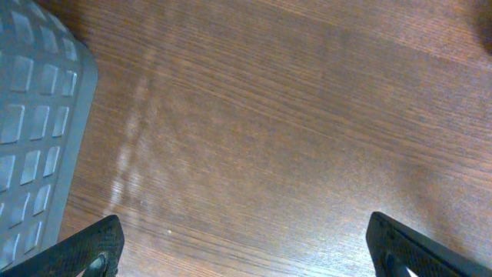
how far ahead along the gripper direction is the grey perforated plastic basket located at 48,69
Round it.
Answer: 12 centimeters.
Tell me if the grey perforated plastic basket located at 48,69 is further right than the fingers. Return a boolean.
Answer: False
